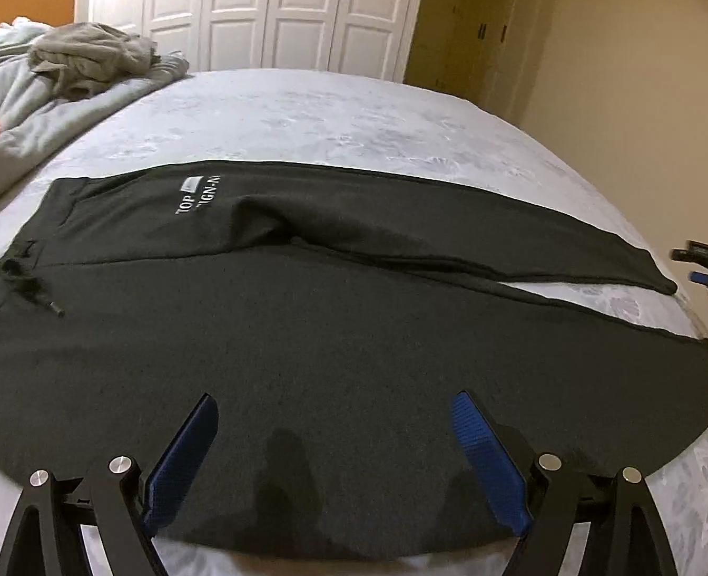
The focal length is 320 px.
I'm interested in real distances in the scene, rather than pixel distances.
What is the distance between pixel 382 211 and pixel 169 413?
0.799 feet

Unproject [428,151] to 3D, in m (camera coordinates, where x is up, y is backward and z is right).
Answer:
(0.225, -0.498, 0.123)

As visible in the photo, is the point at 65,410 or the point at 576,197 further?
the point at 576,197

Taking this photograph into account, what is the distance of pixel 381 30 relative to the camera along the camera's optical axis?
1.519m

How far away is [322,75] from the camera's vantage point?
3.543ft

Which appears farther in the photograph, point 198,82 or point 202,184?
point 198,82

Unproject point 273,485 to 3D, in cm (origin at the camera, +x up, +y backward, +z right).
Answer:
(-8.5, -12.0, -3.4)

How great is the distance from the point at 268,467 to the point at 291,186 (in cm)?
26.1

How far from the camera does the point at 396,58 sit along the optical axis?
1.659 m

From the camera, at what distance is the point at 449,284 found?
0.242m

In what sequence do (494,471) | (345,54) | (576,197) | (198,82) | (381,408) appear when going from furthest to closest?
(345,54) → (198,82) → (576,197) → (381,408) → (494,471)

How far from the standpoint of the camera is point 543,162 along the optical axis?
0.698 m

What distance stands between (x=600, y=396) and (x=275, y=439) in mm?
228

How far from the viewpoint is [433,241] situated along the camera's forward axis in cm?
27.3

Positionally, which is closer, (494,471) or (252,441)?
(494,471)

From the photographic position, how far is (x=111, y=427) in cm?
11.6

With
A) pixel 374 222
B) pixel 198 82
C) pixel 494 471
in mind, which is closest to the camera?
pixel 494 471

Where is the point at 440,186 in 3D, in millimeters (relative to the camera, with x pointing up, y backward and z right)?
(125, -379, 107)

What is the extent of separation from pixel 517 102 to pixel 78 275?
127.87 inches

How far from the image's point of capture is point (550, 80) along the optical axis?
1.883 metres

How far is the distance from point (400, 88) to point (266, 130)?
87.9cm

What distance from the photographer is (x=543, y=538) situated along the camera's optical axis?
4.3 centimetres

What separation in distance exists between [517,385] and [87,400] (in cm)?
25.0
